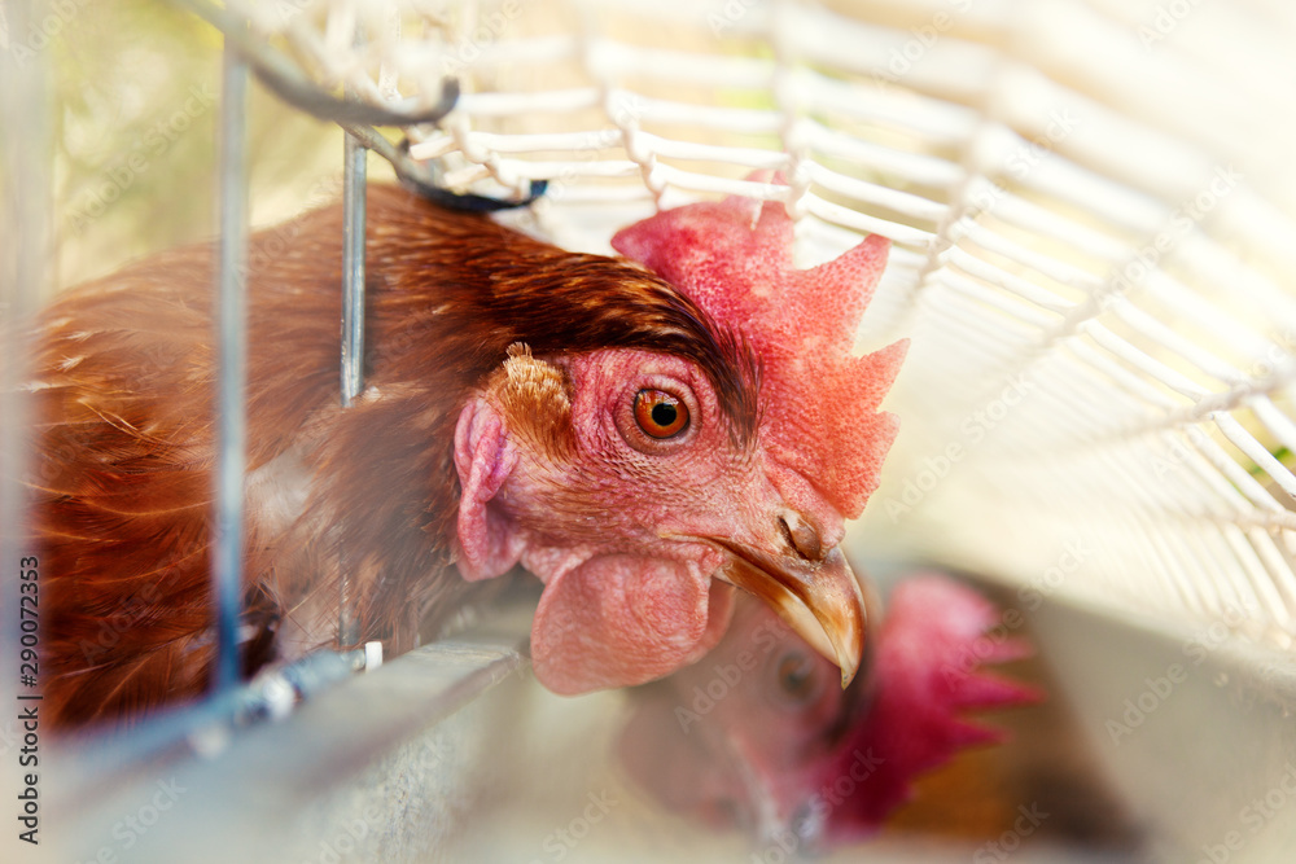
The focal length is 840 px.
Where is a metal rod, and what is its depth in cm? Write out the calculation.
Location: (232, 375)
Endpoints: (222, 691), (232, 48)
Size in pixels = √((232 − 222)² + (691 − 48)²) = 643 px
Actual size ≈ 11.0 cm
Distance = focal length × actual size ÷ size in pixels = 840 × 11.0 ÷ 643 = 14.4 cm
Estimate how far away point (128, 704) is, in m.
0.176
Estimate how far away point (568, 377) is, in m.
0.183
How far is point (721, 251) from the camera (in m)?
0.196
